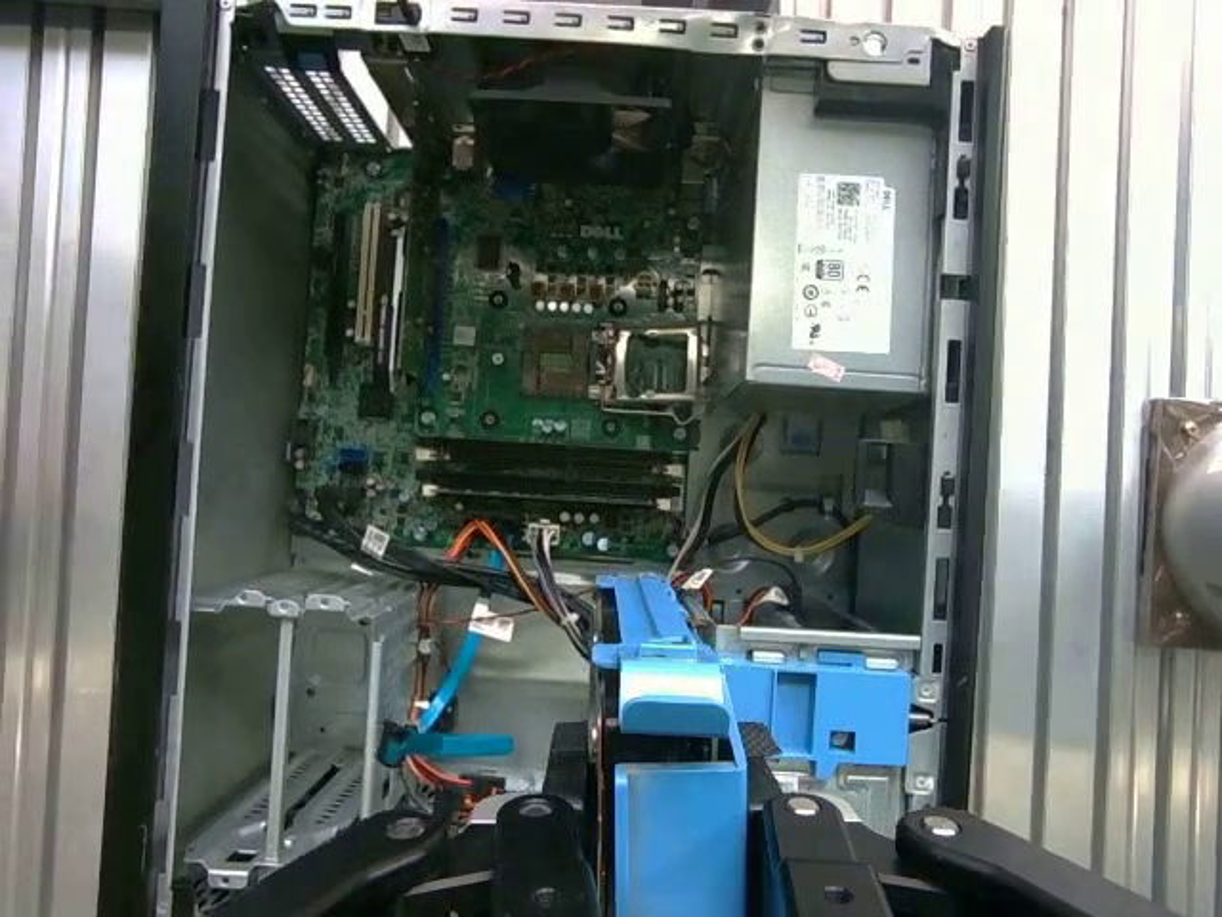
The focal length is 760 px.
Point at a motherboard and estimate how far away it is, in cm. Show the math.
Pixel: (506, 339)
Opposite edges: (307, 338), (703, 379)
Size in pixels = √((703 − 307)² + (379 − 338)²) = 398 px
Actual size ≈ 24.5 cm
Depth = focal length × actual size / size in pixels = 760 × 24.5 / 398 = 46.8 cm
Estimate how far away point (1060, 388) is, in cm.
48.9
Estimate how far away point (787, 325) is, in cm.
32.9
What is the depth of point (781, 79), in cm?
33.1
